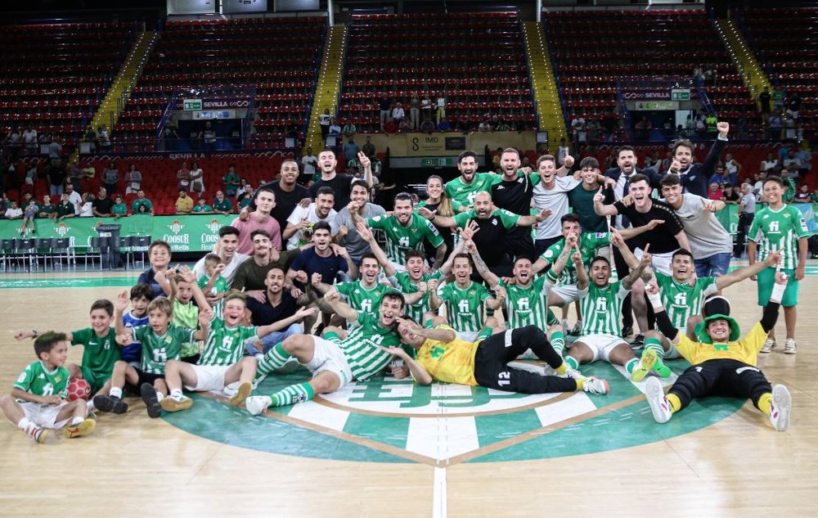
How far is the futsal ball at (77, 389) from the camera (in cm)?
598.8
